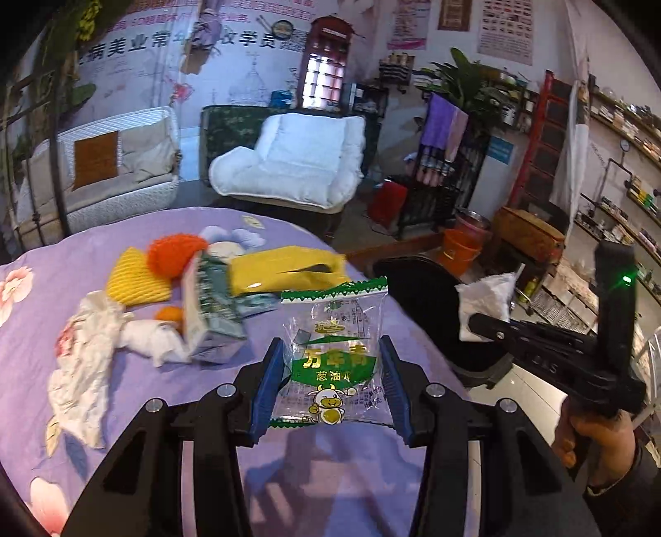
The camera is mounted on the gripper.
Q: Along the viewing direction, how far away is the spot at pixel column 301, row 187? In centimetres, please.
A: 117.0 cm.
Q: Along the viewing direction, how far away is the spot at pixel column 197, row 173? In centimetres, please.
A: 213.3 cm.
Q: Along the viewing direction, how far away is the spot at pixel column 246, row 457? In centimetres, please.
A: 14.3 cm.
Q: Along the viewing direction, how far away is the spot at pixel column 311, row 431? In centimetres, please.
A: 17.0 cm.
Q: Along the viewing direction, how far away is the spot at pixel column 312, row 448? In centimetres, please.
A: 15.8 cm.
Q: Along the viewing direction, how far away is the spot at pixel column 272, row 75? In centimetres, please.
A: 193.3 cm.
